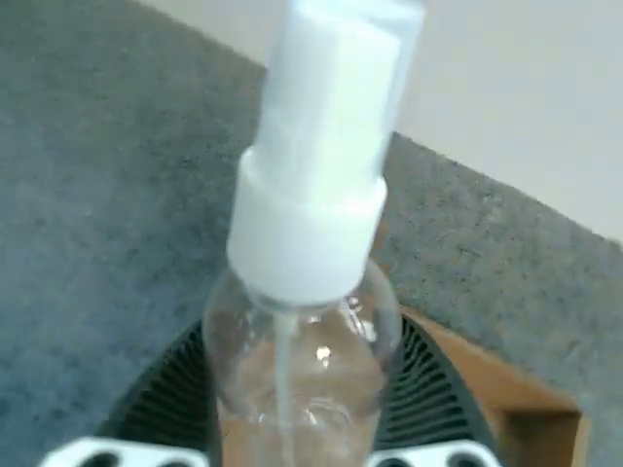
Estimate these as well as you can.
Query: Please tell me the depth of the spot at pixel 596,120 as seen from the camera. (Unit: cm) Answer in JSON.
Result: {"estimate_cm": 26.8}
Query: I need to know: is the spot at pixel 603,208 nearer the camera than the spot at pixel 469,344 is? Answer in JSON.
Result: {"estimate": false}
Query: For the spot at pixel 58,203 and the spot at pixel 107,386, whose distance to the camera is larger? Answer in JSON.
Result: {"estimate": "spot at pixel 58,203"}
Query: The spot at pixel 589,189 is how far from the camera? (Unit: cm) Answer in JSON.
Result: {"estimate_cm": 30.1}
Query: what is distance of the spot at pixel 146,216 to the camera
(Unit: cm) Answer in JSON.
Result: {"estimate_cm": 28.6}
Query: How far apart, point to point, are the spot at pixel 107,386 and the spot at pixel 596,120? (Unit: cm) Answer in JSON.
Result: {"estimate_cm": 31.9}
